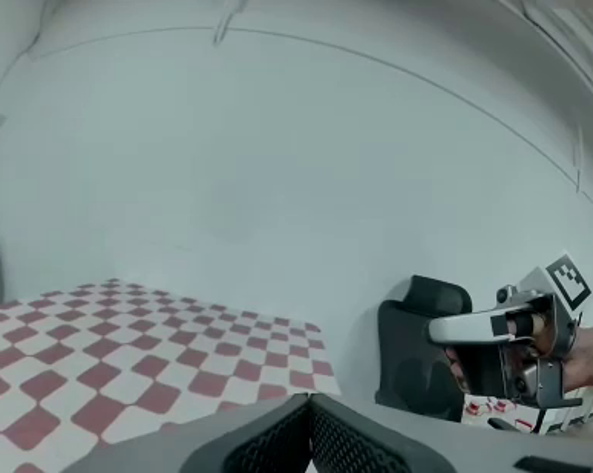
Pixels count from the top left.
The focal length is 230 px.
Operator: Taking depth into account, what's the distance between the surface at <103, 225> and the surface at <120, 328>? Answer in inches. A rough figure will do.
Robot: 28 inches
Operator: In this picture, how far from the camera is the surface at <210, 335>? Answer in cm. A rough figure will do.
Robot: 65 centimeters
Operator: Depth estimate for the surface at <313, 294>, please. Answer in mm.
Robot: 992 millimeters
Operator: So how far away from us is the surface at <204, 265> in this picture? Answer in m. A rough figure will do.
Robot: 0.98 meters
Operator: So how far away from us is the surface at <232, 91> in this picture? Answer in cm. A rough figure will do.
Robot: 102 centimeters
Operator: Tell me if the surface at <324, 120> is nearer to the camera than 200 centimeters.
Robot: yes
